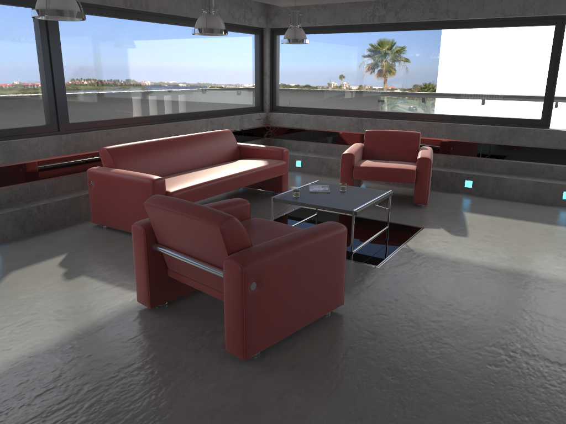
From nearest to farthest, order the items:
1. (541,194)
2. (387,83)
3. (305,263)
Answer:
(305,263), (541,194), (387,83)

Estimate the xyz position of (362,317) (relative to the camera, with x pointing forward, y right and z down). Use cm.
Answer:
(353, 57, 76)

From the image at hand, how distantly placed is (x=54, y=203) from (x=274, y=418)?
13.1ft

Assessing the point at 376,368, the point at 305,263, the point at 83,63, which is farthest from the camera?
the point at 83,63

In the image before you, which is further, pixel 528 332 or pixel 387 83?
pixel 387 83

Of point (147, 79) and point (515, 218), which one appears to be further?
point (147, 79)

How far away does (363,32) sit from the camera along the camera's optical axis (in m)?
8.06

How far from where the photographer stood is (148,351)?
3.07 meters

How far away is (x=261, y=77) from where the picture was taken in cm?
904

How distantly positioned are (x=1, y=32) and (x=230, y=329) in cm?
427

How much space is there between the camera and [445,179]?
7.32m

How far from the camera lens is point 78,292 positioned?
12.7 feet

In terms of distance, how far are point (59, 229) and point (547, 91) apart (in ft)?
21.6

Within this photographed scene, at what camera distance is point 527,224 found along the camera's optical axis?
5.74 m

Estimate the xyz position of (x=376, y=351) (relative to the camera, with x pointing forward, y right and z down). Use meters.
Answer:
(3.10, 0.59, 0.88)

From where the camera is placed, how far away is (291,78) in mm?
8967

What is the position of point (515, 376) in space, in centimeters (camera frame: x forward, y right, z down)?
(285, 136, 96)

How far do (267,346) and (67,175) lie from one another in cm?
396

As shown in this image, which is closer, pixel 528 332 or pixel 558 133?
pixel 528 332

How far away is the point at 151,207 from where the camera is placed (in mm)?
3261

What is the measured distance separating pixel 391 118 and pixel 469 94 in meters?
1.24

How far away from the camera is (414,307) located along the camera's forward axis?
369cm

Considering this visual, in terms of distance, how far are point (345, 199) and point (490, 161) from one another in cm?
333
